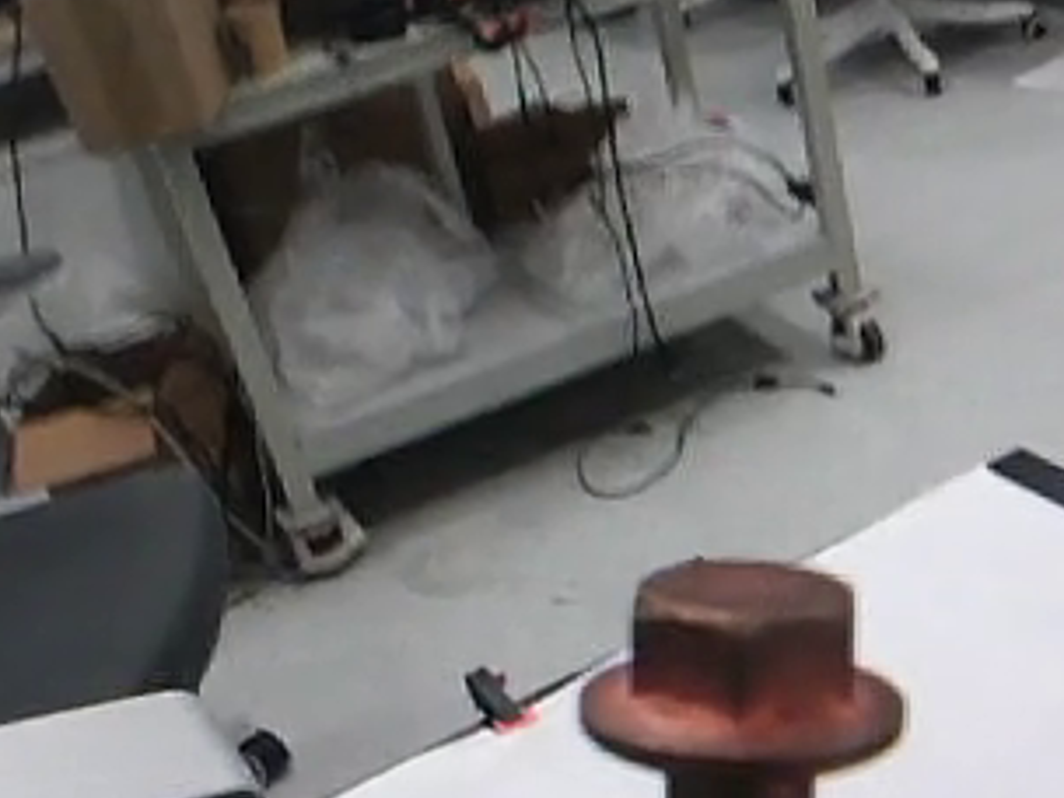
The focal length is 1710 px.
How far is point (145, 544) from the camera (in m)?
1.68
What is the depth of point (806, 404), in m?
2.47
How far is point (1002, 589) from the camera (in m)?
0.81
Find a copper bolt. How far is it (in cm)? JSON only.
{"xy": [747, 701], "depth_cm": 9.5}
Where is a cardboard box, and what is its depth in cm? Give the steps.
Pixel: (124, 29)
Opposite edges: (50, 72), (223, 29)
Size in the image = √((223 - 50)² + (72 - 29)²) = 178 px
True size ≈ 21.5 cm
Depth = focal length × true size / size in the image = 1710 × 21.5 / 178 = 206.5 cm
